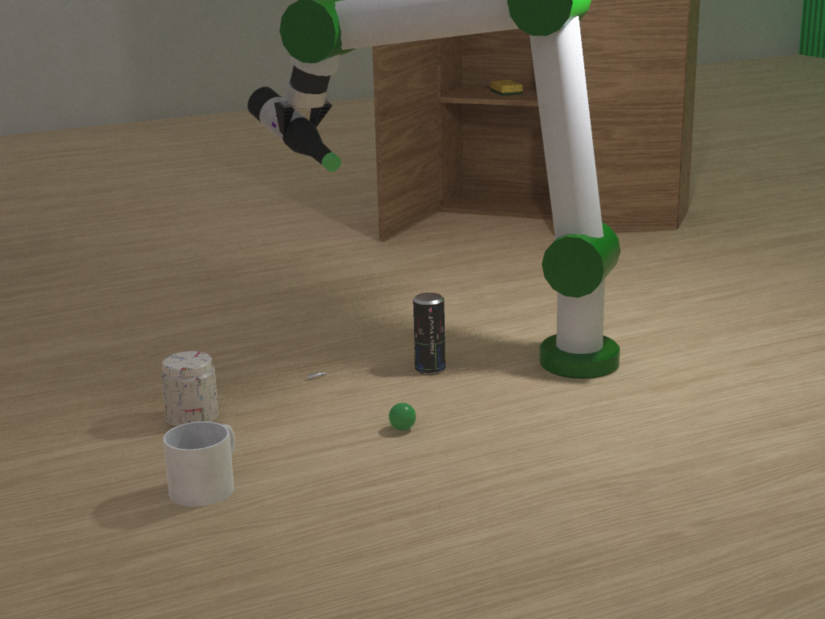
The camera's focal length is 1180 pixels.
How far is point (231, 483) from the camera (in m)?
1.645
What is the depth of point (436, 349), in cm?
200.8
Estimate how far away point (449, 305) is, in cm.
235.4
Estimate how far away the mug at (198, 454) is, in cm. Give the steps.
Actual span ≈ 12.4 cm
Edge pixels: (198, 421), (198, 505)
Span in the image = 505 − 421 = 84 px
Distance from the camera = focal length × actual span ÷ span in the image = 1180 × 12.4 ÷ 84 = 174.2 cm
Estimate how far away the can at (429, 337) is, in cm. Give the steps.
Actual span ≈ 14.0 cm
Edge pixels: (428, 292), (430, 374)
Span in the image = √((430 − 428)² + (374 − 292)²) = 82 px
Distance from the camera = focal length × actual span ÷ span in the image = 1180 × 14.0 ÷ 82 = 201.5 cm
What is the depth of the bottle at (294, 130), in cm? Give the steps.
Actual span ≈ 5.7 cm
Edge pixels: (285, 142), (306, 118)
Span in the image = √((306 − 285)² + (142 − 118)²) = 32 px
Distance from the camera = focal length × actual span ÷ span in the image = 1180 × 5.7 ÷ 32 = 210.2 cm
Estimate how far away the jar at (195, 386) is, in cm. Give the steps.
Actual span ≈ 8.0 cm
Edge pixels: (163, 390), (215, 385)
Span in the image = √((215 − 163)² + (390 − 385)²) = 52 px
Distance from the camera = focal length × actual span ÷ span in the image = 1180 × 8.0 ÷ 52 = 181.5 cm
